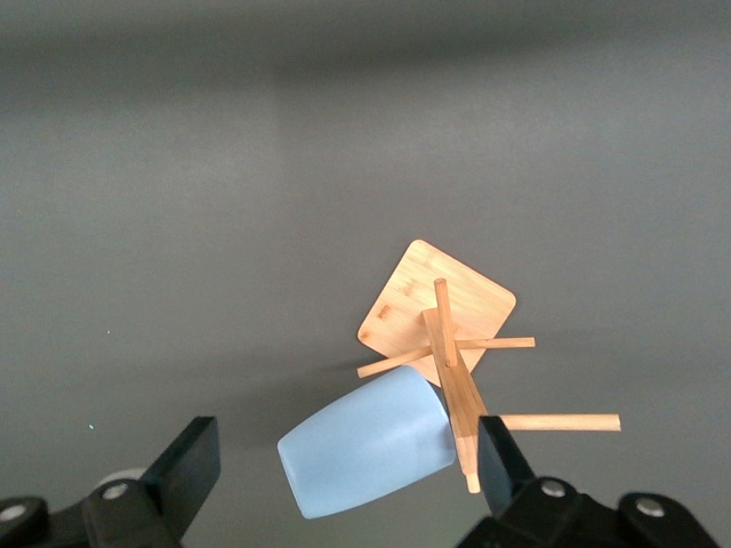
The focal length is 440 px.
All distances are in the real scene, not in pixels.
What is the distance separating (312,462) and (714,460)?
0.633 metres

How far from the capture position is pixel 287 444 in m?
0.287

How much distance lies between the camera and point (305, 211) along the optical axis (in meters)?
0.587

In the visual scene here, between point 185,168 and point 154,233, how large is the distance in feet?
0.328

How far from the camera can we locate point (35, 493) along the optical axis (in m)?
0.676

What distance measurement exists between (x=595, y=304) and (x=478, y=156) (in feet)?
0.824

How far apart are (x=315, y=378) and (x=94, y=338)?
0.326 metres

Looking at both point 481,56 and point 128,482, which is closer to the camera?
point 128,482

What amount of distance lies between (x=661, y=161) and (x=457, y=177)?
0.845 ft

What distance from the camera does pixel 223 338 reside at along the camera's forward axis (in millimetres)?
622

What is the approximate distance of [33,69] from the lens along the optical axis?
0.576 metres

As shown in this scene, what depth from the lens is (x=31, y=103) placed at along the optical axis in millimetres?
583

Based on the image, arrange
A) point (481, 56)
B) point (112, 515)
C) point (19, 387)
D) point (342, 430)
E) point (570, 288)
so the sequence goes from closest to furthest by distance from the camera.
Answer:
1. point (112, 515)
2. point (342, 430)
3. point (481, 56)
4. point (570, 288)
5. point (19, 387)

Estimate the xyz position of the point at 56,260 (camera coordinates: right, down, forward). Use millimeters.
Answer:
(-440, -21, 616)

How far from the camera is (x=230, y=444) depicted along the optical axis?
64.6cm

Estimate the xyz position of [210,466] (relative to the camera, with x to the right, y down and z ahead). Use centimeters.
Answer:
(-5.2, 6.3, 14.5)

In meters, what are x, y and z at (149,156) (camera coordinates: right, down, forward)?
(-0.294, -0.159, 0.587)

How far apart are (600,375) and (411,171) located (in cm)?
37.7

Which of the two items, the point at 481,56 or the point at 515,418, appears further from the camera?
the point at 481,56

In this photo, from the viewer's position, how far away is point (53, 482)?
2.203 ft

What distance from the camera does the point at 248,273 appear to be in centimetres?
60.5

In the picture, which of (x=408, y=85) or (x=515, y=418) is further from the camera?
(x=408, y=85)

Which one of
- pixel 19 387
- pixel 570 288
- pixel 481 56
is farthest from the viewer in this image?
pixel 19 387
